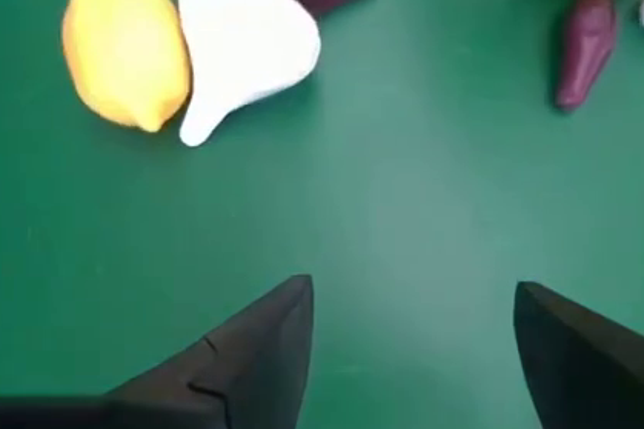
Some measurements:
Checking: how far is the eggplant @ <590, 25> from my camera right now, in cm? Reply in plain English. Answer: The eggplant @ <590, 25> appears at a camera distance of 23.1 cm.
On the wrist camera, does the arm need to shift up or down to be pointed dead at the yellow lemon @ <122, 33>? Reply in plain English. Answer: As shown by the wrist cam, the gripper reaches the yellow lemon @ <122, 33> in aim by moving up.
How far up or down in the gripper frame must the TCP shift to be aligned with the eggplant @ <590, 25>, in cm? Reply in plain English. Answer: The up/down move of the end effector in its own frame that lines it up with the eggplant @ <590, 25> is 5.6 cm up.
